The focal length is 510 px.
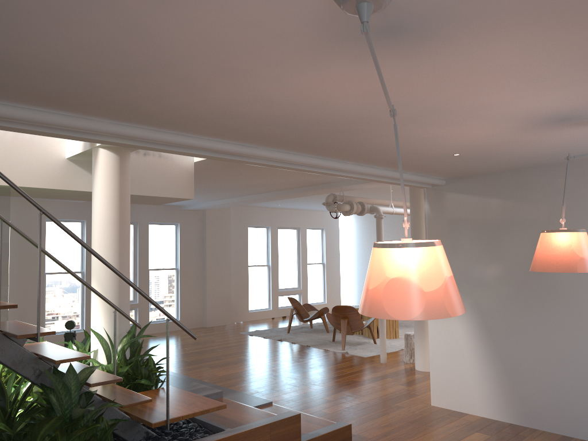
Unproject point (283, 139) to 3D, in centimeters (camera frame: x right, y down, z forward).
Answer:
(-7, -53, 335)

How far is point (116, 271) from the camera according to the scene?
312cm

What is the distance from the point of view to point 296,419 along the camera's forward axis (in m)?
3.86

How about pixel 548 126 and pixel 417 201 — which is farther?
pixel 417 201

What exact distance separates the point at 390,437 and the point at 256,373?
2816mm

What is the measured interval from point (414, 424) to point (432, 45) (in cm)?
386

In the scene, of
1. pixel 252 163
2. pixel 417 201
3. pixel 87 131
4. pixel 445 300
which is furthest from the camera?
pixel 417 201

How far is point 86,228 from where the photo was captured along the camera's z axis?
32.3 feet

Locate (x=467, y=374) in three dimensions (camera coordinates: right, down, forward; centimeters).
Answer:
(171, 152, 503)

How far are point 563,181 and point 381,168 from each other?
158 cm

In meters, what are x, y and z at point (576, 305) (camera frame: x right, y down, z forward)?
(2.41, 0.73, 4.34)

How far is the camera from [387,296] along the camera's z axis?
1.62 metres

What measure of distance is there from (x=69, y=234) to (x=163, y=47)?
155 centimetres

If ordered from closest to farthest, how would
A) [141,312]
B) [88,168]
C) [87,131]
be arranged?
[87,131] → [88,168] → [141,312]

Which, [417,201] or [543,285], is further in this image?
[417,201]

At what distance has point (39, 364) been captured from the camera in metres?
3.04

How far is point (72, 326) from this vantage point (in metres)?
5.46

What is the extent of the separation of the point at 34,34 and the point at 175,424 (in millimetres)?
2957

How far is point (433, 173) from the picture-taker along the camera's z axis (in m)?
4.88

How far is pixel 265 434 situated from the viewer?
3649 millimetres

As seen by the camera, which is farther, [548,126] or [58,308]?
[58,308]

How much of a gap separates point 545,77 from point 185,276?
32.4 ft

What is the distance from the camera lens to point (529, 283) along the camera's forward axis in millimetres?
4626
